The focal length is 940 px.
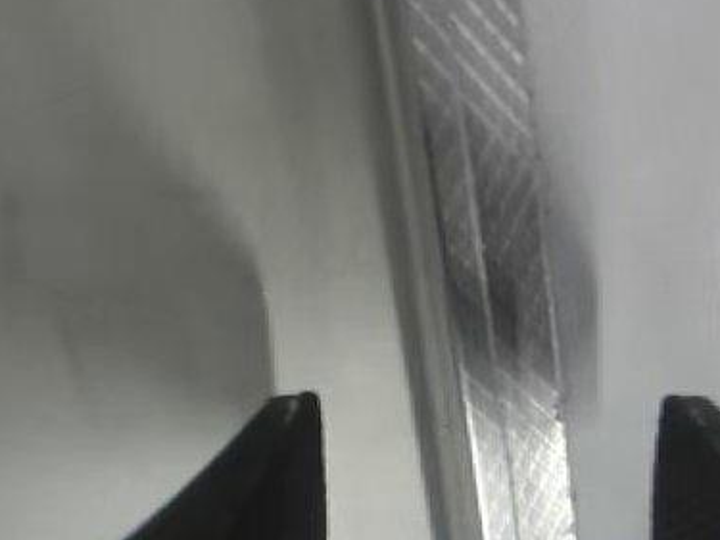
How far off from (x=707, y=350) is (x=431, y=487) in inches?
1.86

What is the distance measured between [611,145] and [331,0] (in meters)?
0.043

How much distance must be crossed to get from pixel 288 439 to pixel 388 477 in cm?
3.4

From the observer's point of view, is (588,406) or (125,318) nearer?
(125,318)

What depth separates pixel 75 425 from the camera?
0.393ft

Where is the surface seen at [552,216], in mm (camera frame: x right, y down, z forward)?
(26, -7, 126)

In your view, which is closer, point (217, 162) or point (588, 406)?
point (217, 162)

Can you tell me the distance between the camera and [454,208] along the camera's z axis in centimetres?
12.1

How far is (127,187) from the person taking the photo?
113mm

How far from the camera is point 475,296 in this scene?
12.6cm

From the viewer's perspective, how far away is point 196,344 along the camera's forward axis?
121 millimetres

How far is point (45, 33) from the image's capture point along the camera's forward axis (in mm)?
105

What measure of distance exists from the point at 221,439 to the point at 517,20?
0.065m

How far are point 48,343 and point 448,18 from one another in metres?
0.061

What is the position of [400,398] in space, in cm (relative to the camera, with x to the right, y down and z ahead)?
(0.6, 1.8, 13.2)

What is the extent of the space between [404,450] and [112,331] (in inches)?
1.72

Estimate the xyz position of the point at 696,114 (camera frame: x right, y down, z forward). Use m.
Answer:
(0.047, -0.022, 0.128)

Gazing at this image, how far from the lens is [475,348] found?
129 mm

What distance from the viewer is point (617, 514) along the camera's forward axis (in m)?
0.147

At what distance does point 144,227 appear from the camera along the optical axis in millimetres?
116
